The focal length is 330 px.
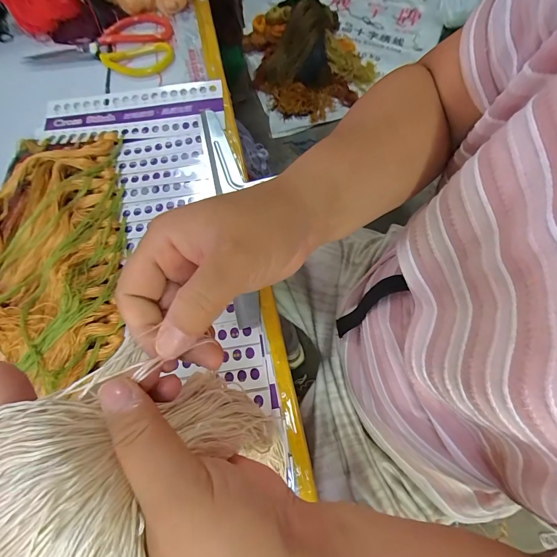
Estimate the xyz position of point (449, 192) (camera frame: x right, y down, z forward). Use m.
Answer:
(0.126, -0.063, 0.249)

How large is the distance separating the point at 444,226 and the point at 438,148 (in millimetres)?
78

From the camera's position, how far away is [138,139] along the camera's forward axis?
0.439 meters

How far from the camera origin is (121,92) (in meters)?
0.462

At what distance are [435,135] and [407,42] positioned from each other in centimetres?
130.6

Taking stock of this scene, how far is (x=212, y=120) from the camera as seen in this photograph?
0.447 meters

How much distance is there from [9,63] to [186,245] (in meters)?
0.544

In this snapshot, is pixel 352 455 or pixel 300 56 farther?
pixel 300 56

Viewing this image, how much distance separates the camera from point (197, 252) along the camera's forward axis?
0.168 m

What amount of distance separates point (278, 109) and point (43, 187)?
0.966 m

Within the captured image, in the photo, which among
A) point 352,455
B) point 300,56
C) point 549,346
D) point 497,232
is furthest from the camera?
point 300,56

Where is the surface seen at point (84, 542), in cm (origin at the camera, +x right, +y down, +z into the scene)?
(-6.3, 8.6, 10.3)

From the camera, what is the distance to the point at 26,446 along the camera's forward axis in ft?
0.378

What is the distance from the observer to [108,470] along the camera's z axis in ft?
0.400

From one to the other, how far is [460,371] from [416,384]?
0.206 ft

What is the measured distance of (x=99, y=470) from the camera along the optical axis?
0.120m

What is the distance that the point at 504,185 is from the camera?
0.209 meters

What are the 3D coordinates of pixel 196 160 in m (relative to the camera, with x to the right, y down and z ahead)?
(-0.107, -0.153, 0.433)

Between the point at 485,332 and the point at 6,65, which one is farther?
the point at 6,65

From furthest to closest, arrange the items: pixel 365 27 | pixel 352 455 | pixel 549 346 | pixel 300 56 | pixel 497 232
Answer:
pixel 365 27, pixel 300 56, pixel 352 455, pixel 497 232, pixel 549 346

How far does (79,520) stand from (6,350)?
0.951 feet

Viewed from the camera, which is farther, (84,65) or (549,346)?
(84,65)

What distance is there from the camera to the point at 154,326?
6.45 inches
